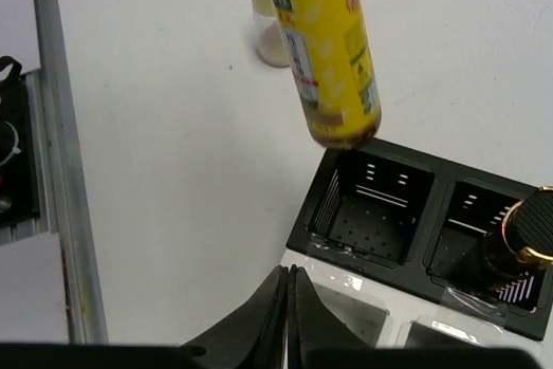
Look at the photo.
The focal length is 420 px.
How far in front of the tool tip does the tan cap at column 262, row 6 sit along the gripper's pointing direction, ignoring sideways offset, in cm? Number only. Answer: 36.9
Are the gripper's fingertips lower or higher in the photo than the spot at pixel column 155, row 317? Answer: higher
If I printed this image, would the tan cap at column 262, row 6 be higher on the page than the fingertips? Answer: yes
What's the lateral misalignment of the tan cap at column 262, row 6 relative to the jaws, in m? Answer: left: 0.042
